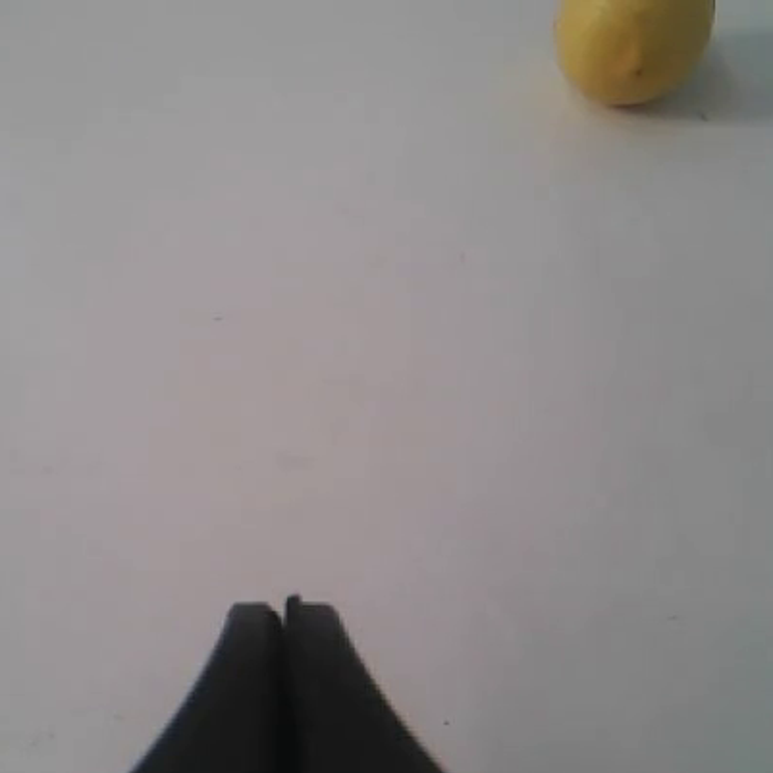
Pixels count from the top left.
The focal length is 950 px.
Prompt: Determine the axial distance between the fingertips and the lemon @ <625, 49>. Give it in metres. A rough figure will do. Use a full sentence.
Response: Counting only the direction the gripper points, the lemon @ <625, 49> is ahead of the jaw tips by 0.27 m.

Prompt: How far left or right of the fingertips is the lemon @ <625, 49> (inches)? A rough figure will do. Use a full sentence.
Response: The lateral shift required before the jaws line up with the lemon @ <625, 49> is 5 in to the right.

